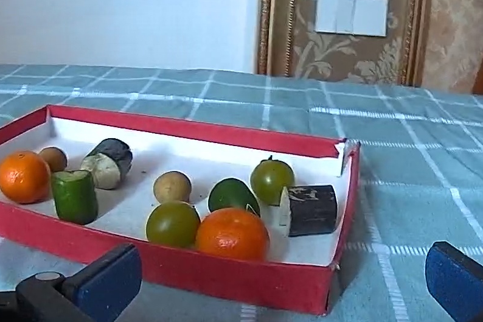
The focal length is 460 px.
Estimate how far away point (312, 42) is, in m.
0.992
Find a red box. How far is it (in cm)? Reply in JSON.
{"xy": [294, 279], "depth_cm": 23.3}
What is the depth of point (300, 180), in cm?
39.5
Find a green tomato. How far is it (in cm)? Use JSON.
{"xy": [172, 223], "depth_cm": 27.2}
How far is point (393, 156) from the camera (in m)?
0.478
